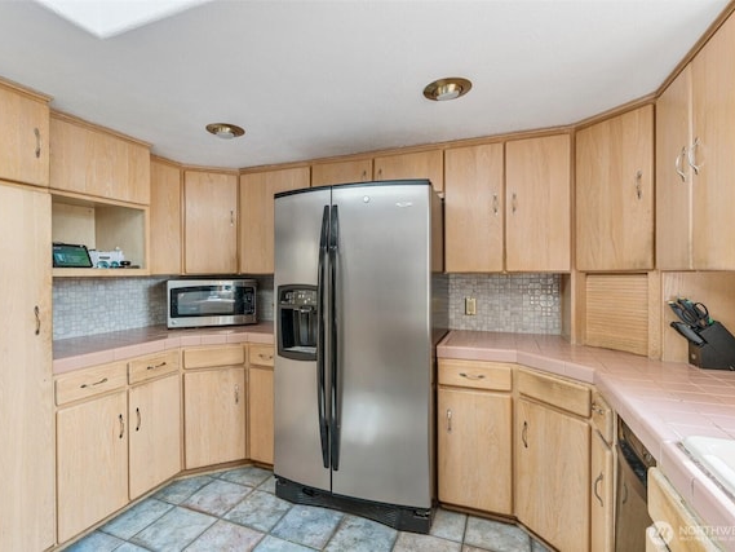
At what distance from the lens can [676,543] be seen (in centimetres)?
87

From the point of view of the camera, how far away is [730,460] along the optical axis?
82cm

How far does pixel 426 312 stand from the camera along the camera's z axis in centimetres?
181

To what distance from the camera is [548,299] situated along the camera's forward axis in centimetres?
237

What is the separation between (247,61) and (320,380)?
4.87ft

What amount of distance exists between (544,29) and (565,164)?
99cm

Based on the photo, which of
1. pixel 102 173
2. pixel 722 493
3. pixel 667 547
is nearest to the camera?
pixel 722 493

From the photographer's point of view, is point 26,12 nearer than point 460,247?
Yes

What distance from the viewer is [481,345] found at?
2018 mm

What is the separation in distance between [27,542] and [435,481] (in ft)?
6.10

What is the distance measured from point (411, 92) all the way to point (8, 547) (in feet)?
8.24

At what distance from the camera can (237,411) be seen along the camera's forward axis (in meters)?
2.42

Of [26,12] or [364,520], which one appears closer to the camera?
[26,12]

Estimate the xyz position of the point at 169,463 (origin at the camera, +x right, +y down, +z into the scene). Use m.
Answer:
(-1.19, 1.13, 2.19)

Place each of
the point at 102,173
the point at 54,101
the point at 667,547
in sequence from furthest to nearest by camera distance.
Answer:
1. the point at 102,173
2. the point at 54,101
3. the point at 667,547

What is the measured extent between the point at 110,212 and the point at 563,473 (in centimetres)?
291

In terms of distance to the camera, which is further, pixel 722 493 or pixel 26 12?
pixel 26 12

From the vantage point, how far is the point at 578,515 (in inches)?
63.8

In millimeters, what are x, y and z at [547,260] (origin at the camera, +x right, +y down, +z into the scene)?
(991, -86, 2088)

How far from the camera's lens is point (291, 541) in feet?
5.89

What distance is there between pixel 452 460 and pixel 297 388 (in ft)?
2.99

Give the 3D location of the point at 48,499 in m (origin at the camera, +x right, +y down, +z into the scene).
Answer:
(-1.40, 0.98, 1.57)

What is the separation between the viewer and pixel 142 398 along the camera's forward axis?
203 cm
